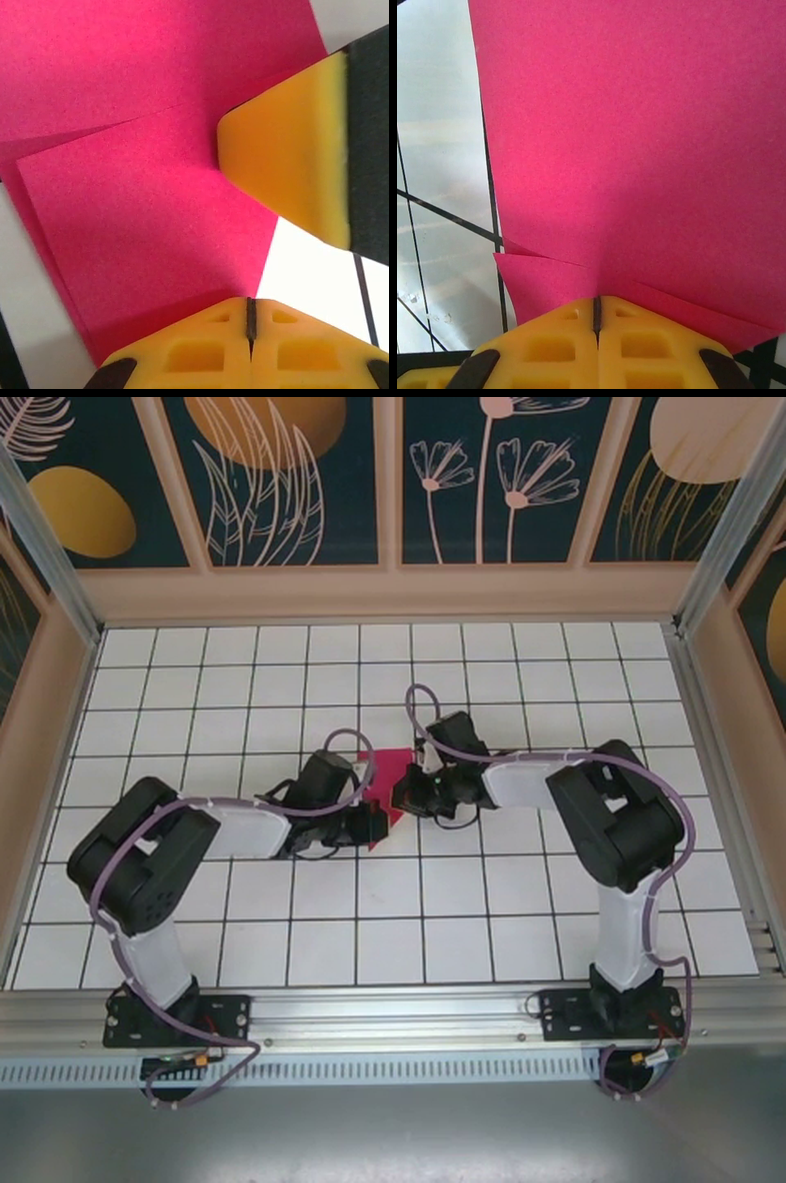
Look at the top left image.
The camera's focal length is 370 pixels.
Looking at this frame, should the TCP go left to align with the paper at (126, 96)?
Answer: yes
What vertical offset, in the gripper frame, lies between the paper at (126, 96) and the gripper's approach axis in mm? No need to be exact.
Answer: up: 53 millimeters
